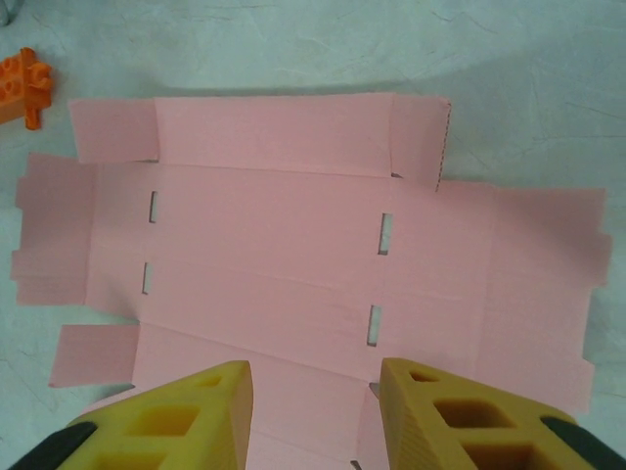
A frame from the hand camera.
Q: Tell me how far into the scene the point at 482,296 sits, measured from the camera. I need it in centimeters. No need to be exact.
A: Close to 17 centimeters.
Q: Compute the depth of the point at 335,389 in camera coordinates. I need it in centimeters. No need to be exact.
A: Around 20 centimeters.
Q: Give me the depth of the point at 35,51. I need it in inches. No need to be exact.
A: I'd say 11 inches.
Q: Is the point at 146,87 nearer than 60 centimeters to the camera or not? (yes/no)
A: Yes
